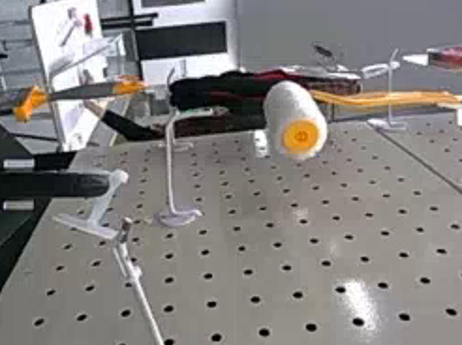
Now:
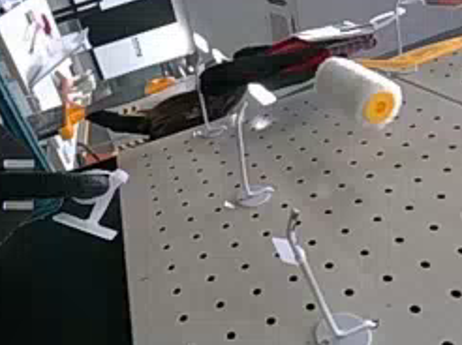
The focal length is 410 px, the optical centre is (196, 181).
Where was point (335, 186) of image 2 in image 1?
[263, 224]
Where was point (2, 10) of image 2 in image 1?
[43, 0]
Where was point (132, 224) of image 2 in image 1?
[48, 217]
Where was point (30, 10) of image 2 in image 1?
[74, 7]
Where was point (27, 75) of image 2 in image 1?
[50, 66]
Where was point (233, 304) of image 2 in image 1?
[95, 320]
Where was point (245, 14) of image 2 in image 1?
[290, 57]
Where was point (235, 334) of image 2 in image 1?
out of view
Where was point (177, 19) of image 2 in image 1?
[228, 51]
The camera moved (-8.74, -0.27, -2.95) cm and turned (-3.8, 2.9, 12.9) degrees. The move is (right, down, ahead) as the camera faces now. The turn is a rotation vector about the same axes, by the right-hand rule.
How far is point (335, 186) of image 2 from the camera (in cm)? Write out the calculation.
Match in image 1: (263, 224)
Lens distortion: small
Without the rotation = (263, 224) rotated by (3.8, -2.9, -12.9) degrees = (247, 183)
Disparity in x = 247 - 335 = -88 px
Pixels from centre = 247 - 196 = 51 px
Depth = (focal length * move right - pixels from centre * move ahead) / disparity = (410 * (-8.74) - 51 * (-2.95)) / (-88) = (-3583.4 - (-150.45)) / (-88) = -3432.95 / (-88) = 39.0 cm
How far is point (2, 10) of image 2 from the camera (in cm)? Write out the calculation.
Match in image 1: (43, 0)
Lens distortion: small
Without the rotation = (43, 0) rotated by (3.8, -2.9, -12.9) degrees = (-28, 6)
Disparity in x = -28 - 2 = -30 px
Pixels from centre = -28 - 196 = -224 px
Depth = (focal length * move right - pixels from centre * move ahead) / disparity = (410 * (-8.74) - (-224) * (-2.95)) / (-30) = (-3583.4 - 660.8) / (-30) = -4244.2 / (-30) = 141.5 cm
